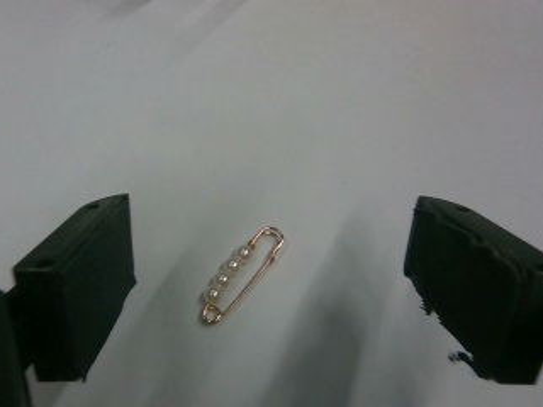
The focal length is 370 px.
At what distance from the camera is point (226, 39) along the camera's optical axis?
180mm

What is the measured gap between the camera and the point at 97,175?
13.3 centimetres

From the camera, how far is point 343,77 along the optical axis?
17.8cm

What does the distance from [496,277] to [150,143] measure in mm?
121

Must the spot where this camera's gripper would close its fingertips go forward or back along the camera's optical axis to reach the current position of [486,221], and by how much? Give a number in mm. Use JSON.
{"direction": "back", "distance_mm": 29}

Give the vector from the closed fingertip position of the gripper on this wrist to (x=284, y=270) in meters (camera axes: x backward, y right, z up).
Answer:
(-0.012, 0.006, -0.015)

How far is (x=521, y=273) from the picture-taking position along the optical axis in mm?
67

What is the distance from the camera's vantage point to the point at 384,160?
0.156 metres

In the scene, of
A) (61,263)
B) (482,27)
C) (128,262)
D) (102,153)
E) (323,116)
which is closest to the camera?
(61,263)

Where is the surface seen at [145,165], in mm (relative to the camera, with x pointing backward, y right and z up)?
(-138, -49, 15)

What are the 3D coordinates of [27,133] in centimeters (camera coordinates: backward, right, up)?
(-13.7, -9.7, 2.8)

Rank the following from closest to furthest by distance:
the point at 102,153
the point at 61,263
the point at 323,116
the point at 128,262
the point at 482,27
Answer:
1. the point at 61,263
2. the point at 128,262
3. the point at 102,153
4. the point at 323,116
5. the point at 482,27

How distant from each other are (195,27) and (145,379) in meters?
0.159

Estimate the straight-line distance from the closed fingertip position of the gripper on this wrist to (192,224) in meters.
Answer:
0.030

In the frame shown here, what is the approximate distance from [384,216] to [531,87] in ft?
0.382

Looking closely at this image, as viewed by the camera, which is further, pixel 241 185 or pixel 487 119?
pixel 487 119

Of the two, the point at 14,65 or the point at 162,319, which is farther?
the point at 14,65

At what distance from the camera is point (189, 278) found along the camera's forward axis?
119 millimetres

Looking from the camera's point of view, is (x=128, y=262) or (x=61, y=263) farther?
(x=128, y=262)

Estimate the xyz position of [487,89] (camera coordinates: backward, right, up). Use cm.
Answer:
(-18.7, 10.4, 5.5)

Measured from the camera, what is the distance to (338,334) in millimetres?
118

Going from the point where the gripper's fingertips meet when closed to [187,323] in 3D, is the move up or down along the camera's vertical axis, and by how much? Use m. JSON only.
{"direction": "down", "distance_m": 0.030}

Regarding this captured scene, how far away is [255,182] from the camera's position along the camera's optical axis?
14.1cm

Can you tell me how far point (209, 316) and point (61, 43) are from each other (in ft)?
0.475

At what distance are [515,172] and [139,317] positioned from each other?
0.159 metres

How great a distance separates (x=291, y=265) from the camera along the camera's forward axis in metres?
0.127

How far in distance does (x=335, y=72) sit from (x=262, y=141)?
5.7 cm
